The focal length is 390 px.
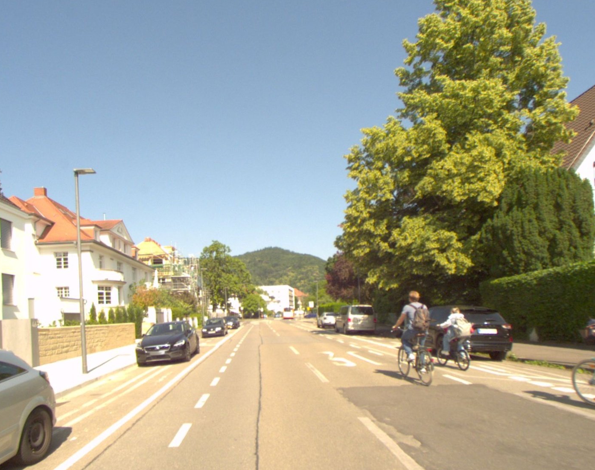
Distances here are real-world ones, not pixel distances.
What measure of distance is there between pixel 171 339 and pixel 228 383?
15.4ft

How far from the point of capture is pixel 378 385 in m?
7.98

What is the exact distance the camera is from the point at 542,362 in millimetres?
11125

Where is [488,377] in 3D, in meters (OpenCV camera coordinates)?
(4.26, 3.24, 8.87)

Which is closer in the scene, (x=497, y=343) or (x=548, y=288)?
(x=497, y=343)

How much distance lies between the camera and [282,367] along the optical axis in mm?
10981

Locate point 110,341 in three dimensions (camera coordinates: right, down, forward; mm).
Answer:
(-9308, 5196, 17669)

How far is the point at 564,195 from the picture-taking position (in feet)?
55.7

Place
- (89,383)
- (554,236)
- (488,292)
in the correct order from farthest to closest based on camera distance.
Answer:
1. (488,292)
2. (554,236)
3. (89,383)

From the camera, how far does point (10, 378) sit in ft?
12.3

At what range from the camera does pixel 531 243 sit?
55.5 ft

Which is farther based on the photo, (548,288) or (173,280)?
(173,280)

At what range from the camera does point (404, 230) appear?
68.9 feet

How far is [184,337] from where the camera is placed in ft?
42.5

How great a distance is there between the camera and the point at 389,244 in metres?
25.2

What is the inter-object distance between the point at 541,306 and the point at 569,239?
10.5 feet

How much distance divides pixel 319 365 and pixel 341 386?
3.36 meters

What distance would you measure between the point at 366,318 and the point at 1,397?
22575mm

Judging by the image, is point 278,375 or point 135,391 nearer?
point 135,391

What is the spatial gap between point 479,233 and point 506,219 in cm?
143

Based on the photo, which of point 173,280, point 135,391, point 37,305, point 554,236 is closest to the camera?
point 135,391

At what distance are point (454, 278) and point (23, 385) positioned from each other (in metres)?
22.4

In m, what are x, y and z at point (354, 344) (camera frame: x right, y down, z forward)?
(2.52, 5.08, 17.64)
